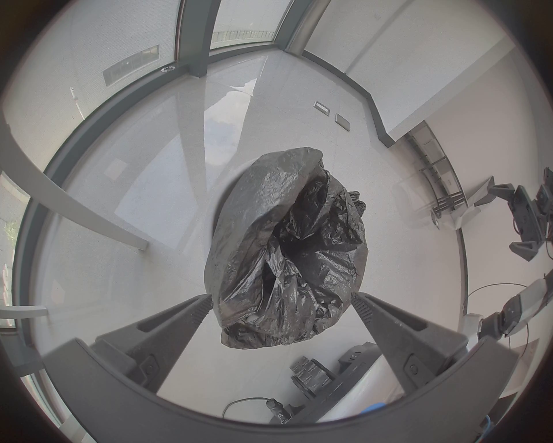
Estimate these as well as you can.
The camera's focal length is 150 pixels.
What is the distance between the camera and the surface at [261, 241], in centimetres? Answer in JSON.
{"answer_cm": 13.4}
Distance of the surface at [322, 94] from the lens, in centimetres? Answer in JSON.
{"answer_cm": 89.6}
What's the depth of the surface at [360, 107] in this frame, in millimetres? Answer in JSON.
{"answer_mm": 1168}
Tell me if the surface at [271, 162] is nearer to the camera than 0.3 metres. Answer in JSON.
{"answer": true}
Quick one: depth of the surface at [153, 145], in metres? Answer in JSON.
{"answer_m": 0.359}
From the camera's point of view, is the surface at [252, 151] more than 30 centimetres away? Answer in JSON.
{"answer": true}
